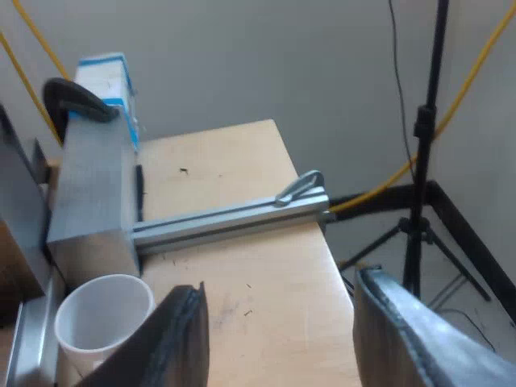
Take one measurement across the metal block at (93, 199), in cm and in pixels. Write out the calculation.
Physical size ≈ 9.6 cm
Opposite edges: (55, 201), (135, 198)
Size in pixels = √((135 − 55)² + (201 − 198)²) = 80 px
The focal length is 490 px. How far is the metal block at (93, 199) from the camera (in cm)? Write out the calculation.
Distance from the camera = focal length × physical size ÷ size in pixels = 490 × 9.6 ÷ 80 = 58.8 cm
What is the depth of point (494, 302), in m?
1.452
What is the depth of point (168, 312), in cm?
10.5
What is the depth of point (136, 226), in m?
0.590
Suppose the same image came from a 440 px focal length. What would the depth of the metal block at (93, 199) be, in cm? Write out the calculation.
Distance from the camera = focal length × physical size ÷ size in pixels = 440 × 9.6 ÷ 80 = 52.8 cm
